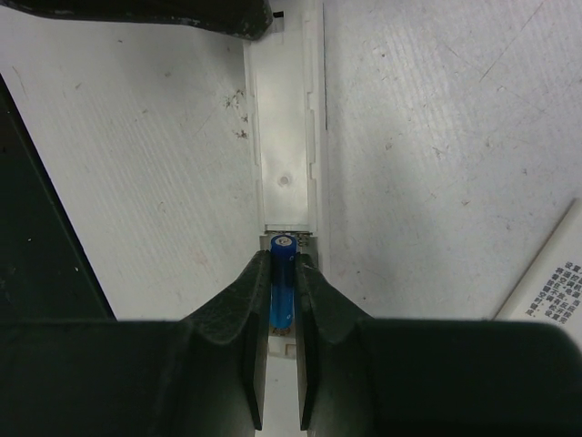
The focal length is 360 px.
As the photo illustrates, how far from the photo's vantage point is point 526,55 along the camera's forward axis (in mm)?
134

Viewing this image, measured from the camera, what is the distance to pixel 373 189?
0.157 metres

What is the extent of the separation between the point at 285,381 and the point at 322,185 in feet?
0.357

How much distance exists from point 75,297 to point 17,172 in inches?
3.08

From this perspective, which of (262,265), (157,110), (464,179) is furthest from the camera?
(157,110)

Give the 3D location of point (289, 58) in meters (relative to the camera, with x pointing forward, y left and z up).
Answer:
(0.140, 0.000, 0.062)

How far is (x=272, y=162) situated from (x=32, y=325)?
0.121 metres

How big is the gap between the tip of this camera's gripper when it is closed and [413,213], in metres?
0.061

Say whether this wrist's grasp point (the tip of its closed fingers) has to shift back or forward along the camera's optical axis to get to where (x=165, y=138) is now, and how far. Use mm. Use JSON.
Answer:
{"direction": "forward", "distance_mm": 26}

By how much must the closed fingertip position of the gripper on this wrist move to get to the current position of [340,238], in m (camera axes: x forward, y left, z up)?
(0.016, -0.027, 0.009)

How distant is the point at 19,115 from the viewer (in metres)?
0.193

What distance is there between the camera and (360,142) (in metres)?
0.155

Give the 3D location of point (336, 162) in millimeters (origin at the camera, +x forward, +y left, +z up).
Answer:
(159, -21, 24)

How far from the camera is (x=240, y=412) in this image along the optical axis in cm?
6.8

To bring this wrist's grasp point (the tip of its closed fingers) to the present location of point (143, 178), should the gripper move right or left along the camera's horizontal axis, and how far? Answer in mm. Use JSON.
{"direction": "left", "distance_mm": 72}

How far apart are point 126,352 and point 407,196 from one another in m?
0.141

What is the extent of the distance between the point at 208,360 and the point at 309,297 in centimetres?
5.3

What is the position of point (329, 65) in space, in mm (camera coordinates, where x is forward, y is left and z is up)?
(151, -17, 64)

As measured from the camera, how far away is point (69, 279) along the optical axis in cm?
20.8

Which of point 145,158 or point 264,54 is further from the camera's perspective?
point 145,158

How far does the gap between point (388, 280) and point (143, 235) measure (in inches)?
5.02

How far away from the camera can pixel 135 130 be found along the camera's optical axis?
0.178m

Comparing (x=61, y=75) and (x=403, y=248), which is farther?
(x=61, y=75)

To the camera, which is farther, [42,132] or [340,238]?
[42,132]

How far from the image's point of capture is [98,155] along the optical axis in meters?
0.186

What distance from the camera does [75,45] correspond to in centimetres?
17.6

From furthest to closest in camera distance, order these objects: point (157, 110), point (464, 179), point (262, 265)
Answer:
point (157, 110)
point (464, 179)
point (262, 265)
